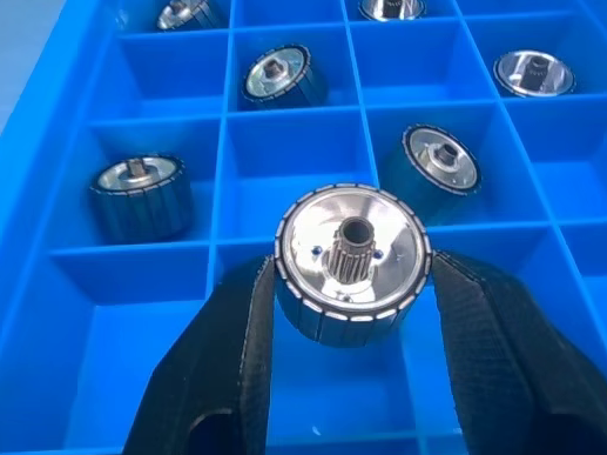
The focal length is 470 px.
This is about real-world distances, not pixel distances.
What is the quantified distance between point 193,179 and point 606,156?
166 millimetres

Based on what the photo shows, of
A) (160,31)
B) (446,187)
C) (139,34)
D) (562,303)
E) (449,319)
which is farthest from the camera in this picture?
(160,31)

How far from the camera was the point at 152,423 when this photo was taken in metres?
0.06

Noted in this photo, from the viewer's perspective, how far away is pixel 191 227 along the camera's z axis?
17.8 centimetres

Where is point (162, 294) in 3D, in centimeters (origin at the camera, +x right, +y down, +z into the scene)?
(-4.7, 2.3, 15.4)

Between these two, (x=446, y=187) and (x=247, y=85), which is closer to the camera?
(x=446, y=187)

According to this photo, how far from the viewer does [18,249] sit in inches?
4.73

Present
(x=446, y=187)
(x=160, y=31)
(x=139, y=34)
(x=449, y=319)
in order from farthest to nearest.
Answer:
(x=160, y=31)
(x=139, y=34)
(x=446, y=187)
(x=449, y=319)

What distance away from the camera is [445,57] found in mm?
208

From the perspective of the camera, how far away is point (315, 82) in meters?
0.20

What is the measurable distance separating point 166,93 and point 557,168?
0.18 meters

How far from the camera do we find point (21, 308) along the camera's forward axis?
116 mm

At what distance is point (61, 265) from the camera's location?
0.14 metres

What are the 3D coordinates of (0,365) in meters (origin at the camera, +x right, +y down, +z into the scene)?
(-0.071, 0.032, 0.106)

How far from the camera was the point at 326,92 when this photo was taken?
20.5cm

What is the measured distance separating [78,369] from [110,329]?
0.052ft

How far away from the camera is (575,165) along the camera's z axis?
0.624 feet

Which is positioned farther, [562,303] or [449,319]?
[562,303]

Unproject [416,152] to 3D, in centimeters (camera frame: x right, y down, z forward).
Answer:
(4.1, -2.7, 16.6)

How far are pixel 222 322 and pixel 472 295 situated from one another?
0.04 m

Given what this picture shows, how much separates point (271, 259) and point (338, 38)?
0.446 ft

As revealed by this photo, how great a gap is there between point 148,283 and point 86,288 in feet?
0.07
